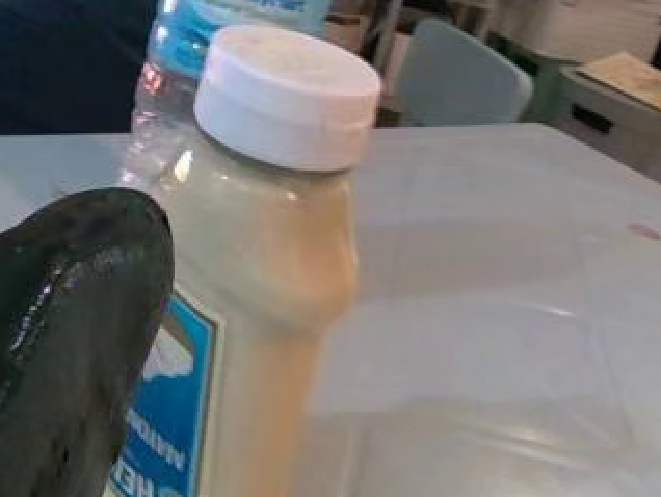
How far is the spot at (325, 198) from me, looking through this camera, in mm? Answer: About 179 millimeters
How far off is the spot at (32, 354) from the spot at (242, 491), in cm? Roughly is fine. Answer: About 15 centimeters
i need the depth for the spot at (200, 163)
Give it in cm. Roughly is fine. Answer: About 18 centimeters
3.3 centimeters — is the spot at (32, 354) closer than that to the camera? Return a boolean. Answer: False
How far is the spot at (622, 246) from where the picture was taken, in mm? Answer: About 532 millimeters
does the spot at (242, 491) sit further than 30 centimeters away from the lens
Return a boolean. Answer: False
